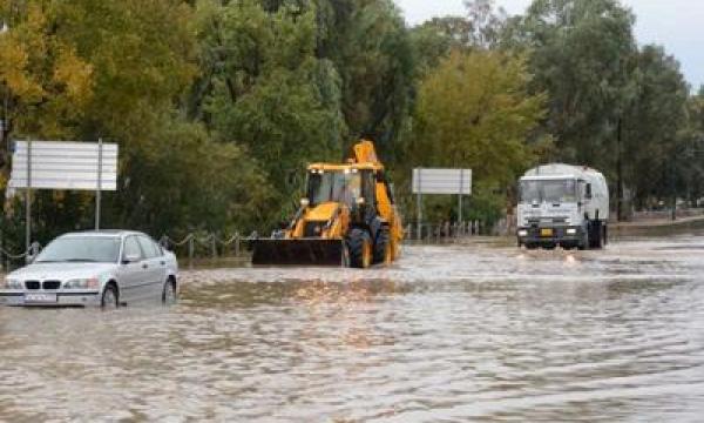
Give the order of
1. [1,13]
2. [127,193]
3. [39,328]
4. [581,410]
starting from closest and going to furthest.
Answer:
[581,410]
[39,328]
[1,13]
[127,193]

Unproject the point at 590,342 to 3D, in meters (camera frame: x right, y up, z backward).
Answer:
(3.12, -1.71, -16.36)

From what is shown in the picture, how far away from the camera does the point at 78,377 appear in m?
13.0

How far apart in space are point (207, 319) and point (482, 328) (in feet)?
14.7

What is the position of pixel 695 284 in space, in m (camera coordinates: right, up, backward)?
(7.73, -1.65, -28.25)

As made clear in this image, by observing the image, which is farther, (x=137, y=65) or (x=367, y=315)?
(x=137, y=65)

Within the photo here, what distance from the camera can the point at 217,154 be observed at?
41.5 meters

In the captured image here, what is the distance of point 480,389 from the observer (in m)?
12.3

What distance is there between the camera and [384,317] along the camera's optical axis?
19.9 meters

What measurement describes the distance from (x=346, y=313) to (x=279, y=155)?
99.7 feet

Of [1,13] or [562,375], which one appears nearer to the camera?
[562,375]

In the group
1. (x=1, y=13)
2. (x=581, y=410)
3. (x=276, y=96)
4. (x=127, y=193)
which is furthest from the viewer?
(x=276, y=96)

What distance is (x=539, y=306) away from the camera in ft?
73.0

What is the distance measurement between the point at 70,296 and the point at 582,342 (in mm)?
8199

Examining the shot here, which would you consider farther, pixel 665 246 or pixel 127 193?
pixel 665 246

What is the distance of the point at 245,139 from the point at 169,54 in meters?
16.1

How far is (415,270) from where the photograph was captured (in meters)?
34.4

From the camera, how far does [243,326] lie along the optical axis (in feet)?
61.7

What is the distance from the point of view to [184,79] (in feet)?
118

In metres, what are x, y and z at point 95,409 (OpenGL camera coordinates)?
(-2.25, -1.74, -11.02)

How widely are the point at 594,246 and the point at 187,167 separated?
68.8 ft

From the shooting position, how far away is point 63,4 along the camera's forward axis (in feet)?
105

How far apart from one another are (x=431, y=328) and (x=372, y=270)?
15809 mm
